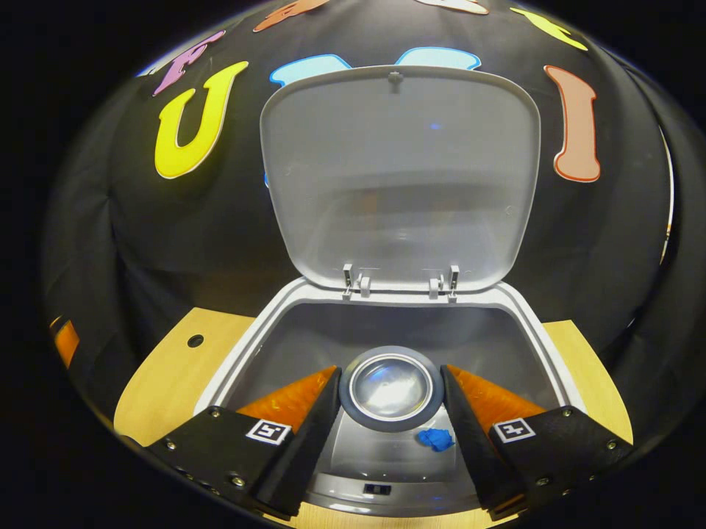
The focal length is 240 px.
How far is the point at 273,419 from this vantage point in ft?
0.244

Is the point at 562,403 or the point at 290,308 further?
the point at 290,308

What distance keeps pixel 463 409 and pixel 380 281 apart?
0.131 m

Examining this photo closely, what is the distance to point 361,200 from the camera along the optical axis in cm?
15.5

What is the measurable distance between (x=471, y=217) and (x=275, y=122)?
0.514ft

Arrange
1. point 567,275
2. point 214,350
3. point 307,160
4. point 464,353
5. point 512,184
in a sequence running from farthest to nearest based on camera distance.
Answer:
point 214,350 → point 567,275 → point 464,353 → point 307,160 → point 512,184

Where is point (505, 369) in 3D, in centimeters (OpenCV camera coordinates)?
(12.2, 10.0, 14.5)

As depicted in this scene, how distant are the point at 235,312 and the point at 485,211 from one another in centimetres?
62.8

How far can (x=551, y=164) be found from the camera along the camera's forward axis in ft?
0.815

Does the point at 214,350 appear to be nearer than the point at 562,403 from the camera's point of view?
No

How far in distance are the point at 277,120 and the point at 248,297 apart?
0.476 meters

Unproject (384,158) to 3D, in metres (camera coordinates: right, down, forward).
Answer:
(0.018, -0.076, 0.133)

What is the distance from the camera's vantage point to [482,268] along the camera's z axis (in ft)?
0.530

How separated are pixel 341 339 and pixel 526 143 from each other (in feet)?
0.847

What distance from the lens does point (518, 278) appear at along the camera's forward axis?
0.377 m

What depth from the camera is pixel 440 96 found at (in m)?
0.098

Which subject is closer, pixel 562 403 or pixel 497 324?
pixel 562 403

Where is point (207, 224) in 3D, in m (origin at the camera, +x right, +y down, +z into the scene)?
(-0.312, -0.097, 0.423)

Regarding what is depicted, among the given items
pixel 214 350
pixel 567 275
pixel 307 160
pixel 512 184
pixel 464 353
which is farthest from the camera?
pixel 214 350

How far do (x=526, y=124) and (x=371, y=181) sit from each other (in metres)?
0.113

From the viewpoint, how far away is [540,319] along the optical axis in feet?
1.391

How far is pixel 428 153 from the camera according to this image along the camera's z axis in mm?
124

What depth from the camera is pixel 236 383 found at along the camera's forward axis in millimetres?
115
